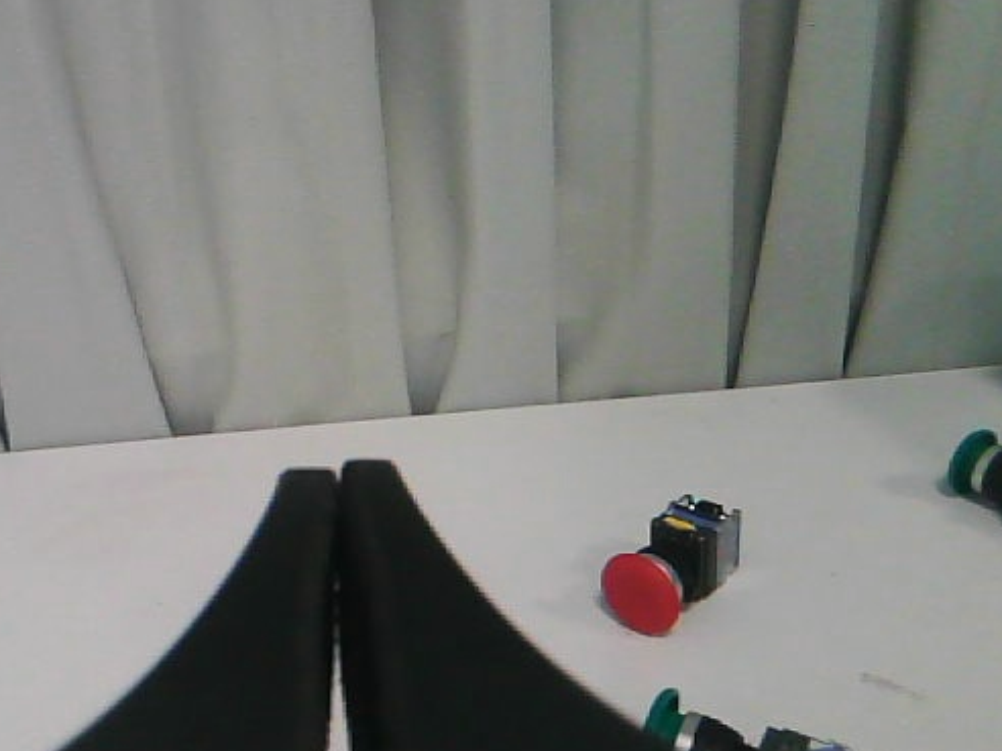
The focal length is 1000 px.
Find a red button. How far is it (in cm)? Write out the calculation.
Location: (640, 587)
Opposite edges: (641, 554), (641, 631)
Apparent size = 631 - 554 = 77 px
Actual size ≈ 3.7 cm
Depth = focal length · actual size / apparent size = 1000 · 3.7 / 77 = 48.1 cm
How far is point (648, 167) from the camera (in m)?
0.634
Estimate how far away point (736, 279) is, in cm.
67.7
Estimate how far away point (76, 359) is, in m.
0.656
